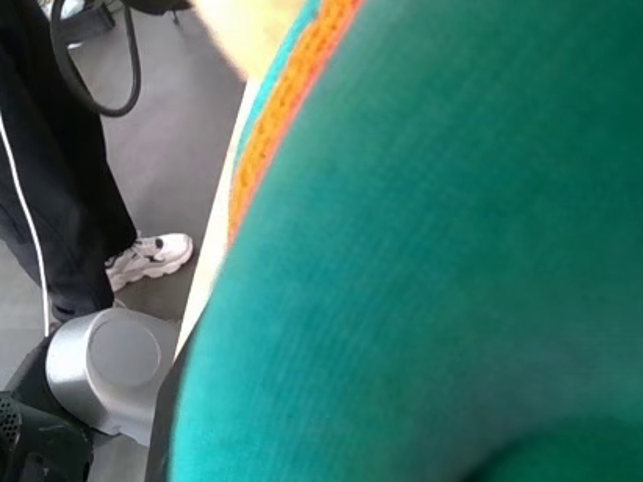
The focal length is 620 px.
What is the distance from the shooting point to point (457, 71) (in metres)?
0.05

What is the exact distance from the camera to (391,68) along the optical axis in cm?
4.6

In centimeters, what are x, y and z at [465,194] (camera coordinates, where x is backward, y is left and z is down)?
(-4.8, -1.1, -0.4)

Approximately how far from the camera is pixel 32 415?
1.104 ft

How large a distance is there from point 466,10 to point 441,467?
39mm

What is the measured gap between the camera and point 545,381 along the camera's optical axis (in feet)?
0.18

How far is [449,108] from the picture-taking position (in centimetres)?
4.6

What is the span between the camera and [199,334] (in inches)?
2.49

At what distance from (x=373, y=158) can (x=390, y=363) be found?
1.7 centimetres

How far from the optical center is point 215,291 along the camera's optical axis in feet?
0.20

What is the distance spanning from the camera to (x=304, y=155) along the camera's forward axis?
49 millimetres

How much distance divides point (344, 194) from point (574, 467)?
3.3 centimetres

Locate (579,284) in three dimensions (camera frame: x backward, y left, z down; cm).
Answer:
(-5.2, -2.1, 0.3)

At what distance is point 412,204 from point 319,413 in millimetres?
19

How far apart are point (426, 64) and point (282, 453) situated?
3.3 cm

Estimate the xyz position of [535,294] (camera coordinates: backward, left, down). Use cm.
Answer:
(-5.2, -1.7, 0.4)

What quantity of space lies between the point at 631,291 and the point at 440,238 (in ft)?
0.05

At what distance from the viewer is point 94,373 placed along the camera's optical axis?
1.336 feet
